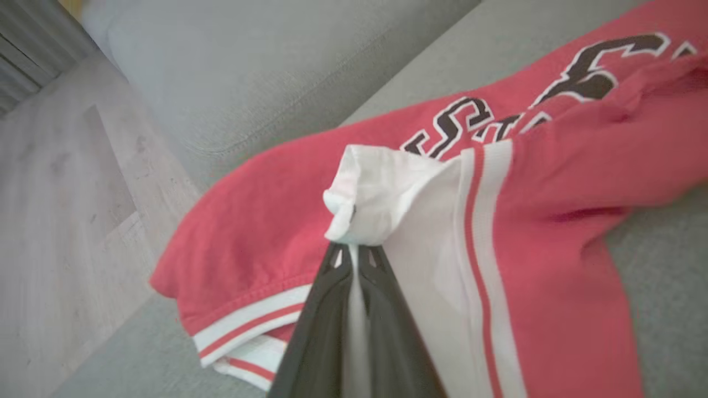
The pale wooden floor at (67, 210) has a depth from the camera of 963 mm.
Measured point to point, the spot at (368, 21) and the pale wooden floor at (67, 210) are 1271 mm apart.
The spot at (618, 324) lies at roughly 93 mm from the camera.
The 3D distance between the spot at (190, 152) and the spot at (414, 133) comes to 317 mm.
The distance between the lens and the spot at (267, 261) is 133 mm.
